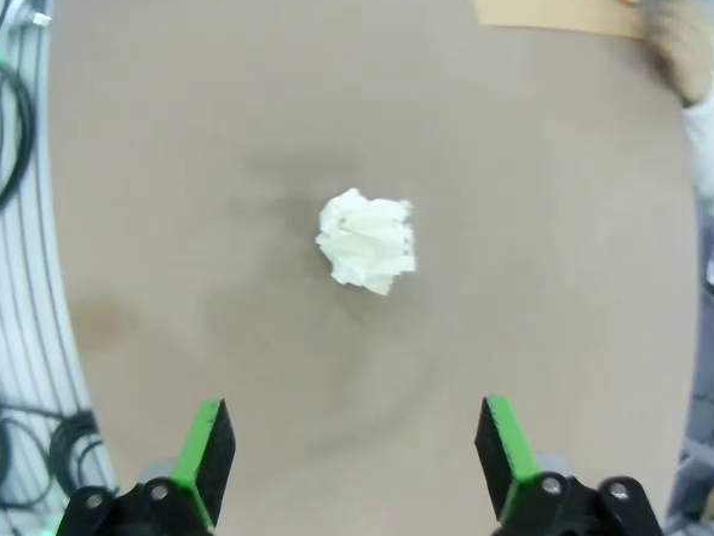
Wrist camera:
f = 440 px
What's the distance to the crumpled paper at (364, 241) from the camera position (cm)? 29 cm.
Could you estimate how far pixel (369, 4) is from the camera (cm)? 30 cm.
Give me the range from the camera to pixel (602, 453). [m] 0.37 m.
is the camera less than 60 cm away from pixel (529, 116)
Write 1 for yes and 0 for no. 1
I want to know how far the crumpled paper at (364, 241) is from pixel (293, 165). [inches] 3 in.
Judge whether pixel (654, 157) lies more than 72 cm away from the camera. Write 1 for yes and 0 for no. 0
